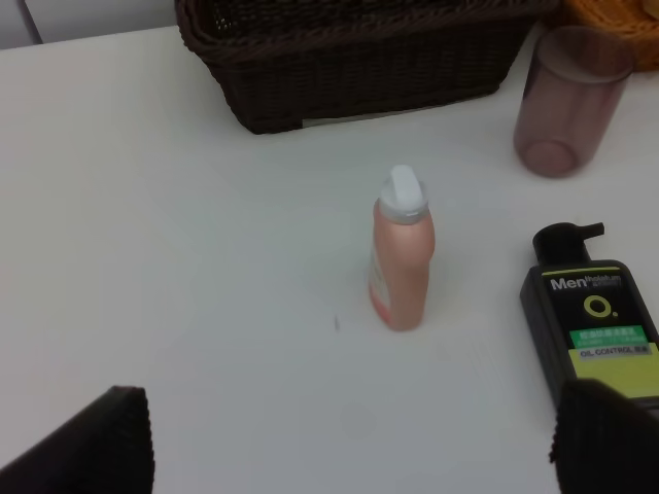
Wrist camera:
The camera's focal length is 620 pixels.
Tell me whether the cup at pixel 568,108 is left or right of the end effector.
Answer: Easy: right.
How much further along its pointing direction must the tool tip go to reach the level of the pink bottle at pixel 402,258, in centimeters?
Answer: Roughly 22.4cm ahead of the tips.
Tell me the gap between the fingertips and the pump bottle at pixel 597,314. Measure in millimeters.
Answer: Something like 296mm.
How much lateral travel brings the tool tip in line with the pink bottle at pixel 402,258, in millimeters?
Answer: Estimate: 36mm to the right.
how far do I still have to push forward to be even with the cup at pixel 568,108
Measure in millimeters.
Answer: Around 337mm forward.
